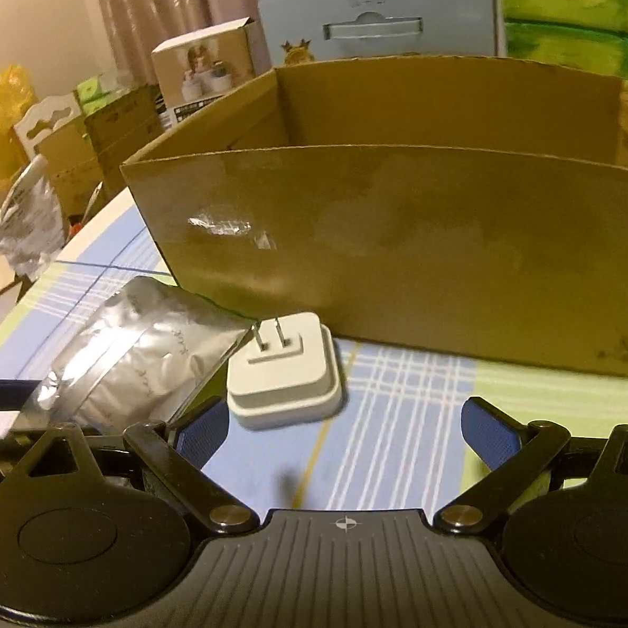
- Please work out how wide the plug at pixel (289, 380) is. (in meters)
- Probably around 0.064 m.
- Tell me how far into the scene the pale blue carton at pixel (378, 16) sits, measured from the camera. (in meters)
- It's roughly 0.348 m from the lens.
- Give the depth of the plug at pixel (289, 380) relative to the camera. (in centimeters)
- Its depth is about 20.1 cm.
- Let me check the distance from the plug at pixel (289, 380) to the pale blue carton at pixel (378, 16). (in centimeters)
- They're about 39.2 cm apart.
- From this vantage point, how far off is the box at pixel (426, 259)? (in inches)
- Roughly 7.2 in from the viewpoint.
